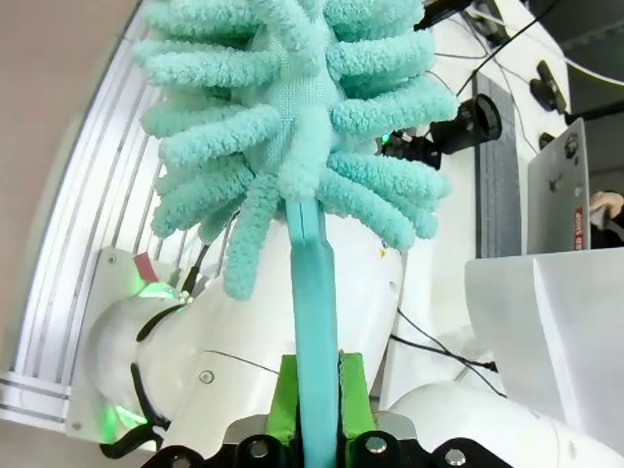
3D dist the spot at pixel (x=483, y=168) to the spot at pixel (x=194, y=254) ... 557mm
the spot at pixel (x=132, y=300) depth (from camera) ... 539mm
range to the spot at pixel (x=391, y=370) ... 674mm
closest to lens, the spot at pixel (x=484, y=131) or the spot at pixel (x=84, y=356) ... the spot at pixel (x=84, y=356)
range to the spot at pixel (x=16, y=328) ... 491mm
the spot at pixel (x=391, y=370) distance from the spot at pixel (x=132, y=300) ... 373mm
